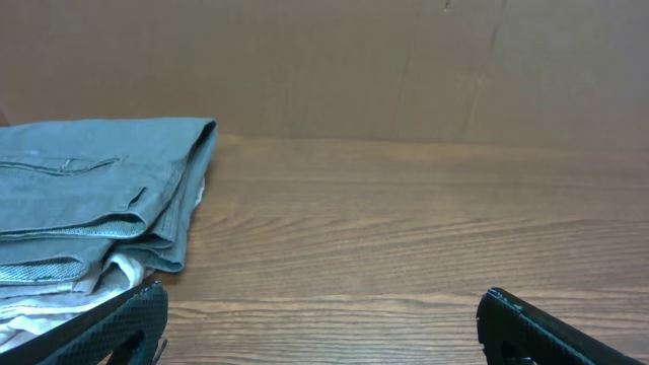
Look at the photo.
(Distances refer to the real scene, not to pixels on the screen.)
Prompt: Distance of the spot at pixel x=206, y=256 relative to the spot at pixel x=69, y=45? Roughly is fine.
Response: Roughly 42 centimetres.

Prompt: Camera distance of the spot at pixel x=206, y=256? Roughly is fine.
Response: Roughly 33 centimetres.

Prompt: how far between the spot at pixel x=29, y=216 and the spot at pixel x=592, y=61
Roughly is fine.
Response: Roughly 82 centimetres.

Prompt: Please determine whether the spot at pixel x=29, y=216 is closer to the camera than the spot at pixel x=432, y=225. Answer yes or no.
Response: Yes.

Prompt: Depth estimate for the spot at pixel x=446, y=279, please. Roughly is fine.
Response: Roughly 34 centimetres.

